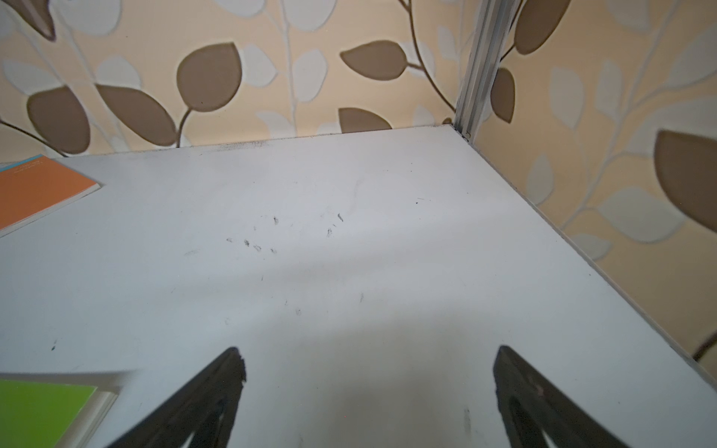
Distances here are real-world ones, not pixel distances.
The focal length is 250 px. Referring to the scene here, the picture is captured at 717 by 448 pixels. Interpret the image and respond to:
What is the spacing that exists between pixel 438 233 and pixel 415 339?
0.385 ft

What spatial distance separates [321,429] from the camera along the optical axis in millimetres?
151

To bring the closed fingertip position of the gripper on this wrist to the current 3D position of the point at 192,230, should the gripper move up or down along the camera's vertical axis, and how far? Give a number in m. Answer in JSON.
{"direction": "up", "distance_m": 0.041}

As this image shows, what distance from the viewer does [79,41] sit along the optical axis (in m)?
0.325

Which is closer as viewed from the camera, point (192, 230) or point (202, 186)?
point (192, 230)

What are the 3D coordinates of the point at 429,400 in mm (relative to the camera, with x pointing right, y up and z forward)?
(45, -107, 161)

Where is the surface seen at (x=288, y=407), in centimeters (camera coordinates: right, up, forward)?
(-4.5, -10.9, 15.9)

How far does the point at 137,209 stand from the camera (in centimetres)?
29.7

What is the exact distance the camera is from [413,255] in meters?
0.248

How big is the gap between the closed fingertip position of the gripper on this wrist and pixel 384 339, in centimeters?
10.0

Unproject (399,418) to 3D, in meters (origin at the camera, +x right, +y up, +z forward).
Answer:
(0.025, -0.113, 0.155)

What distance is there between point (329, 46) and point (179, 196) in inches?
12.05

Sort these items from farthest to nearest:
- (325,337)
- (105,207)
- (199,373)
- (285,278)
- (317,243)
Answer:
(105,207) → (317,243) → (285,278) → (325,337) → (199,373)

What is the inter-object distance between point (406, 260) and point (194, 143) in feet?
1.347

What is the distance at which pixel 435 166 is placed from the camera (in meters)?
0.381

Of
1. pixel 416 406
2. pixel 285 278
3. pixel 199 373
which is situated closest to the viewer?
pixel 199 373

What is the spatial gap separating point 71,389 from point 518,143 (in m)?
0.511

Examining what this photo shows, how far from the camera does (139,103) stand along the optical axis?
1.241 feet

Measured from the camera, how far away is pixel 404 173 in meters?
0.364

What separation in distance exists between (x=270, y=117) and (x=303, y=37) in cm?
12.9

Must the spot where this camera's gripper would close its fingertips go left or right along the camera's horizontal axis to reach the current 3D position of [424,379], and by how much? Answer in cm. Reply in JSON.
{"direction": "right", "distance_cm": 4.3}

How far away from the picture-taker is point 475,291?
0.219 metres

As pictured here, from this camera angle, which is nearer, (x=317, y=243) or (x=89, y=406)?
(x=89, y=406)

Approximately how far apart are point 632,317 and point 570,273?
51 mm

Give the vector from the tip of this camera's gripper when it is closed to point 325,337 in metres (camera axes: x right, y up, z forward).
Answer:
(-0.026, -0.031, 0.094)

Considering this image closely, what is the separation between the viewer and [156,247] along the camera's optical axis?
256 mm

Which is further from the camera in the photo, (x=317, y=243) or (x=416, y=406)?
(x=317, y=243)
